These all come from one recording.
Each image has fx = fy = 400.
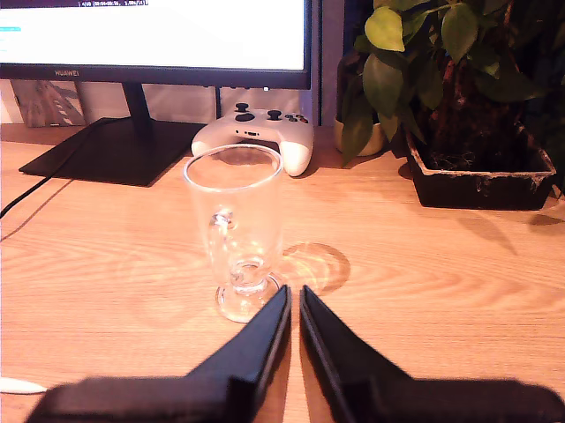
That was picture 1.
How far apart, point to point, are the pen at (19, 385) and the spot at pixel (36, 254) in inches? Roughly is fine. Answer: 6 in
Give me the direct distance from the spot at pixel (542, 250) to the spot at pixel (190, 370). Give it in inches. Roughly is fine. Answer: 12 in
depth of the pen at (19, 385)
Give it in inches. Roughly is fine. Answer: 10 in
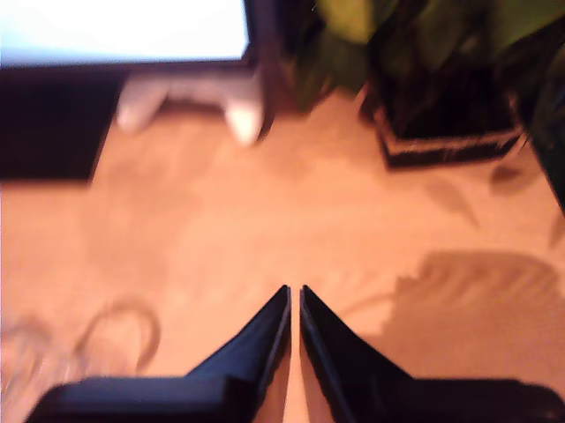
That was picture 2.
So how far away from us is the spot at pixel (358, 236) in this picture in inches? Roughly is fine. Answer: 15 in
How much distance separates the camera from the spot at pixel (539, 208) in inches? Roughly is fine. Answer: 15 in
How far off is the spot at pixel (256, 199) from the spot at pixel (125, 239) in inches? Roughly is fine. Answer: 5 in
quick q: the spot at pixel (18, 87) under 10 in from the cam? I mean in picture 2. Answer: No
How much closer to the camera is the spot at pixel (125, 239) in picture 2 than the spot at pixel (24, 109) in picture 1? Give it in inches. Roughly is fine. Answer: 10 in
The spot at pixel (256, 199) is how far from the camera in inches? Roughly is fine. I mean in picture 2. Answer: 16 in
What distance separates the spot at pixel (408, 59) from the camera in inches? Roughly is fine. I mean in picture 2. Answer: 13 in
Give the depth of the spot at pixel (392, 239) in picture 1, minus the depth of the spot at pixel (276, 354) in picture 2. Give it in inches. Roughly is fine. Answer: 11 in
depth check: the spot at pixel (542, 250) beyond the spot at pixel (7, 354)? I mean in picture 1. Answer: Yes
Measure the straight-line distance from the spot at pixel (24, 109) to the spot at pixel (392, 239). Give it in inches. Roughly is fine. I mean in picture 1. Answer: 24 in
